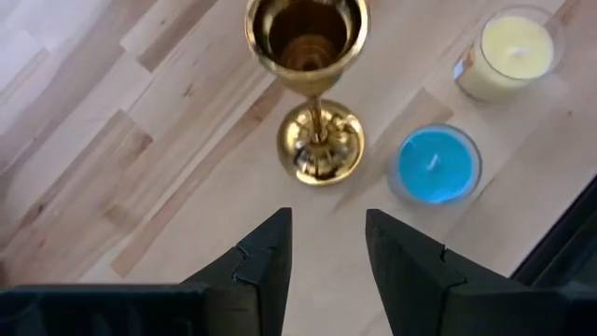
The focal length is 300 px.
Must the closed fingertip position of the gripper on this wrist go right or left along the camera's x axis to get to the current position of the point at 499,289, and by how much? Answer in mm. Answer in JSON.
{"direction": "right", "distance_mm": 19}

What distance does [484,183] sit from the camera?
0.222m

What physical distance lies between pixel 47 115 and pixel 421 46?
325 mm

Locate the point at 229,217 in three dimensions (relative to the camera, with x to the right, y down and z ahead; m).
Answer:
(-0.056, 0.037, 0.238)

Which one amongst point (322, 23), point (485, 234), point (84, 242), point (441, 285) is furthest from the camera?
point (84, 242)

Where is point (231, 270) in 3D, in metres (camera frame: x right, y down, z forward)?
(-0.014, 0.021, 0.062)

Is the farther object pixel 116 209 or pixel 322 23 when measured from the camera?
pixel 116 209

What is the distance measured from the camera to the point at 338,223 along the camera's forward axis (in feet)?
0.751

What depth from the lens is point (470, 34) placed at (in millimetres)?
236

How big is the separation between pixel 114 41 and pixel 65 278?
0.677 feet

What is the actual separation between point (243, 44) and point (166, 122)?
0.304 ft

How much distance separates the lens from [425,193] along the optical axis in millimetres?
190

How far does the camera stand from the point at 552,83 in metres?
0.225

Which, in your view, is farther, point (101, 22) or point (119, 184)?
point (101, 22)

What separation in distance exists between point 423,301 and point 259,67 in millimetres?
226

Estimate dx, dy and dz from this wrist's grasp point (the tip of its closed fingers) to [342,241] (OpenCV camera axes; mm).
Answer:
(22, 34, 117)

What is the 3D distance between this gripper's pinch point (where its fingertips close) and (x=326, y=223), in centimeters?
12.2

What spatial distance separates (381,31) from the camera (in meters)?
0.244

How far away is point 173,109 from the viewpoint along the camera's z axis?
0.253 m

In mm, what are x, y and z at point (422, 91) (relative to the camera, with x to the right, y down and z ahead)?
(95, -62, 235)

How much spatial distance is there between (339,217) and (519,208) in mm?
130

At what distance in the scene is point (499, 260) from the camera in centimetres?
21.4

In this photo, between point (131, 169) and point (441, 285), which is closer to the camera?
point (441, 285)

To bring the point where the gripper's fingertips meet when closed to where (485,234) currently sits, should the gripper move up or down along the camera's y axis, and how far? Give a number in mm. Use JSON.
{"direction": "down", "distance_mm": 28}

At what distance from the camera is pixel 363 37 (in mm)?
79

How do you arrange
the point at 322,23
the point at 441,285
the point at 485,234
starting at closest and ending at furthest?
the point at 441,285, the point at 322,23, the point at 485,234

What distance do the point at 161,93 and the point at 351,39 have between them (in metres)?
0.220
